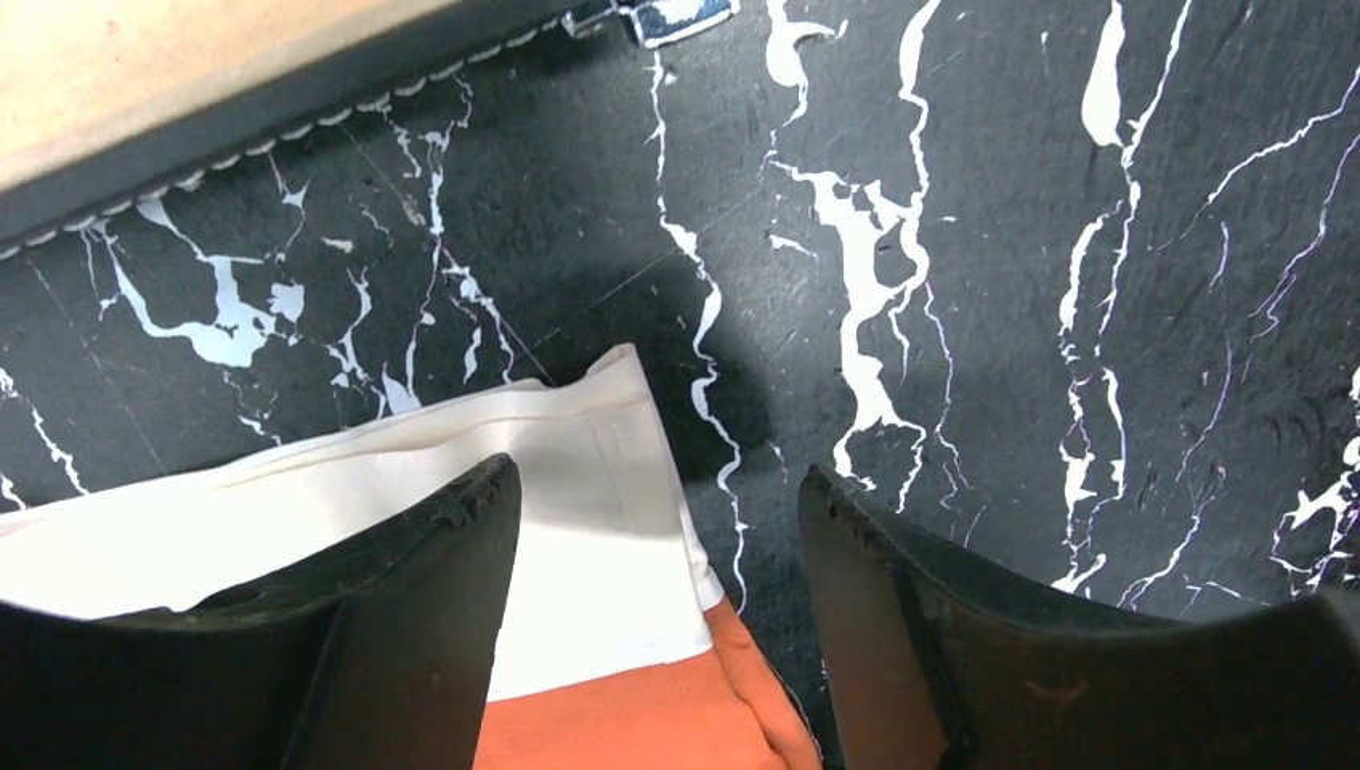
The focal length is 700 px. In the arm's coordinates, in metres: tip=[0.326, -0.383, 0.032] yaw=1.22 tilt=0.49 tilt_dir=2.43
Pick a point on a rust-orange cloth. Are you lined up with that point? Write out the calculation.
Rust-orange cloth: pixel (692, 714)
Where the gripper would land: (647, 449)
Error right in the picture ≈ 0.012 m
Error up in the picture ≈ -0.087 m
Picture right, in the arm's axes = (cos(yaw), sin(yaw)) = (cos(1.22), sin(1.22)) = (0.344, 0.939)
Picture up, in the arm's axes = (-sin(yaw), cos(yaw)) = (-0.939, 0.344)
Move = error right * picture right + error up * picture up = 0.012 * (0.344, 0.939) + (-0.087) * (-0.939, 0.344) = (0.086, -0.019) m
Goal = tip + move = (0.326, -0.383) + (0.086, -0.019) = (0.412, -0.402) m
Length of the move = sqrt(0.086^2 + (-0.019)^2) = 0.088 m
Lined up (within 0.02 m)? 0.088 >= 0.02, so no
